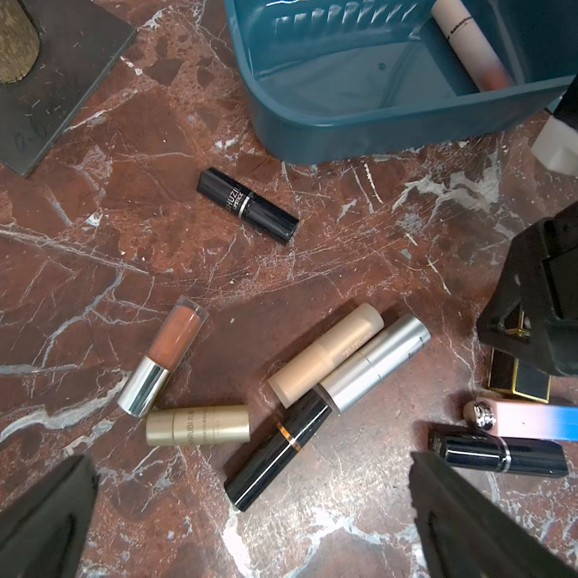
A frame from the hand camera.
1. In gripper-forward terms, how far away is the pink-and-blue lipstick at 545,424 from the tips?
Around 80 mm
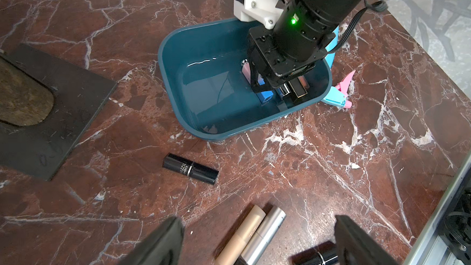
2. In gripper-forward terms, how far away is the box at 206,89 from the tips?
Around 235 mm
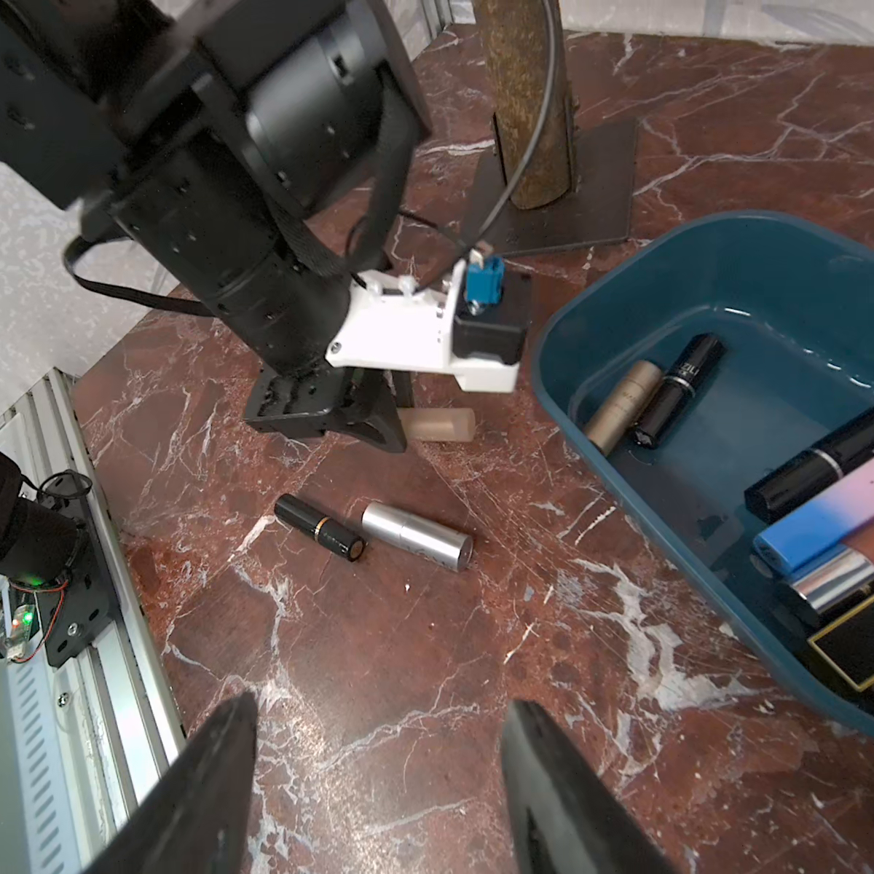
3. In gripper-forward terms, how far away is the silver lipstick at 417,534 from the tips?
Around 200 mm
